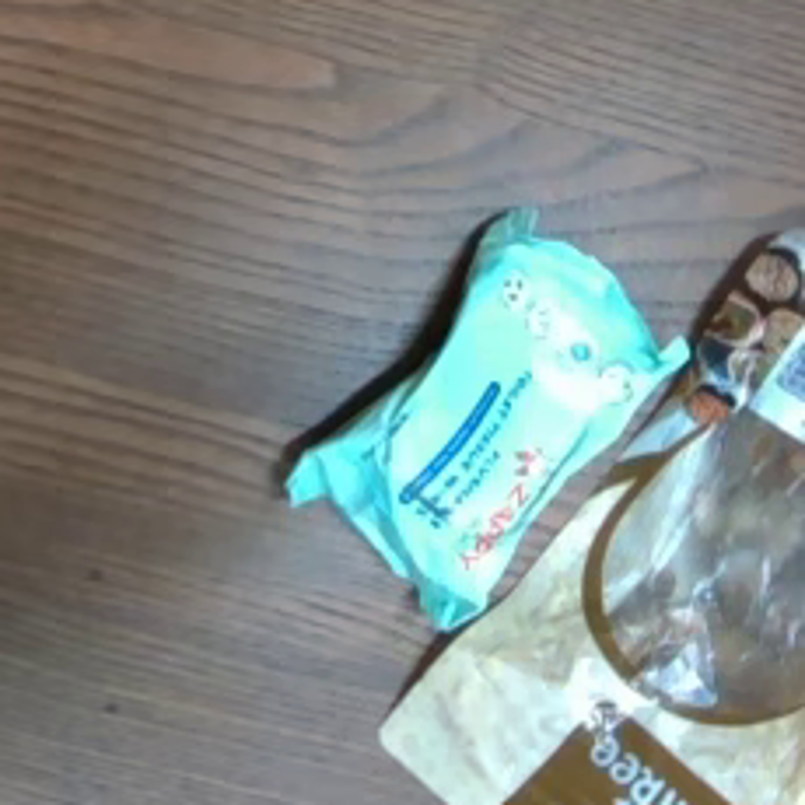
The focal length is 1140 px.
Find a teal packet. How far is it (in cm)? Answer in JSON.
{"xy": [446, 463], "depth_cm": 35.3}
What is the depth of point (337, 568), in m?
0.382
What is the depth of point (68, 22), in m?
0.381
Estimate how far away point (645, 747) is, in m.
0.350
